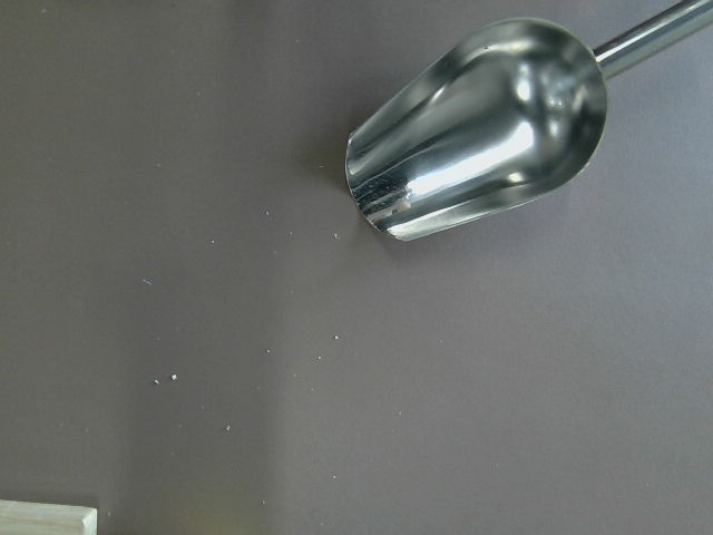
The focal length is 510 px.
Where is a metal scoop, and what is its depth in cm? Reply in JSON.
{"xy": [478, 122], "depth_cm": 29.8}
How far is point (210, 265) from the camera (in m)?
0.319
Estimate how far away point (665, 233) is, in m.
0.329
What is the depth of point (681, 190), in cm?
32.9
